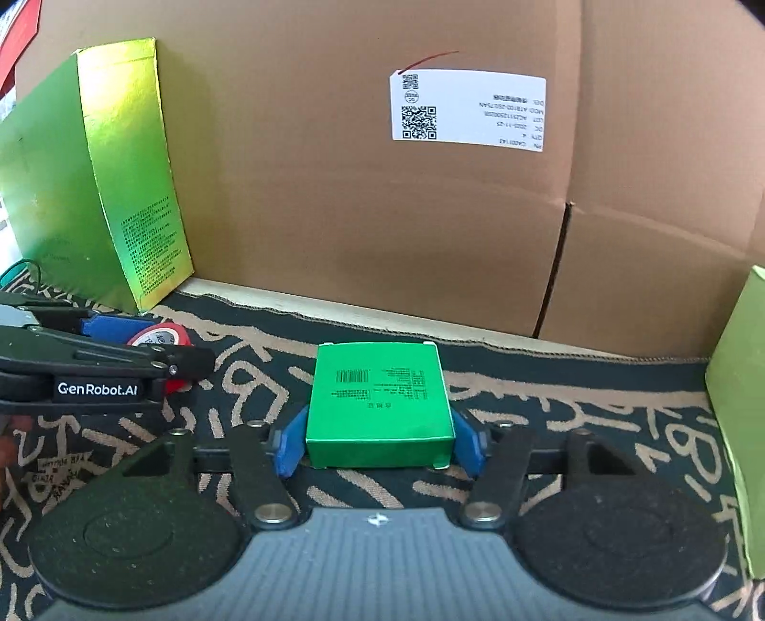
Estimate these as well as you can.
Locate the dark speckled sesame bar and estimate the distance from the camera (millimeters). I can't tell, because I don't see any dark speckled sesame bar.
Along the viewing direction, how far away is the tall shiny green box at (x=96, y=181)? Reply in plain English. Roughly 158 mm from the viewpoint.
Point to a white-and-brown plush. I can't find the white-and-brown plush in this picture.
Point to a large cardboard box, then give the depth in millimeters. (x=382, y=215), 198 mm
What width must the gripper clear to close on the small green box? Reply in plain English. 53 mm
